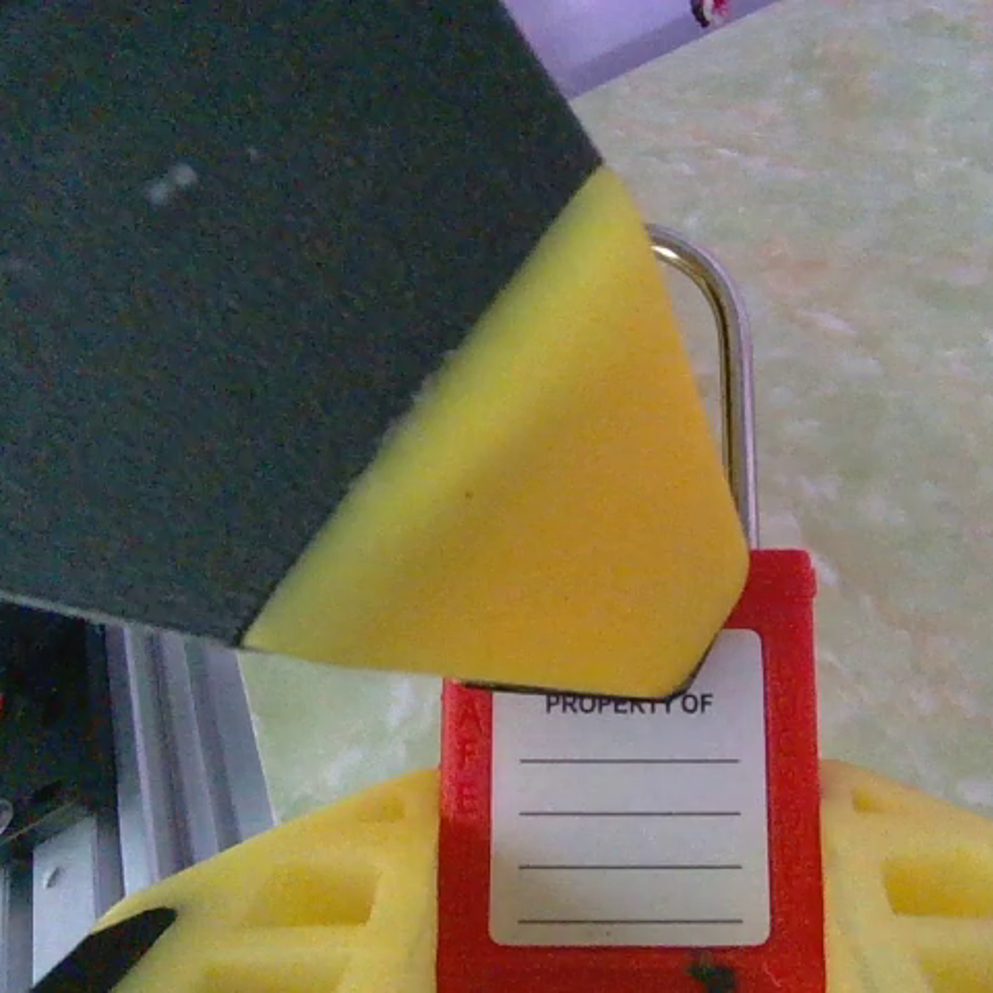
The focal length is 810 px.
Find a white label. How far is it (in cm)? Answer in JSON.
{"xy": [627, 805], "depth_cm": 7.7}
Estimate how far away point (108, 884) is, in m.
0.25
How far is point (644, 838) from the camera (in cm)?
7.6
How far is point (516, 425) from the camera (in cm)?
4.9
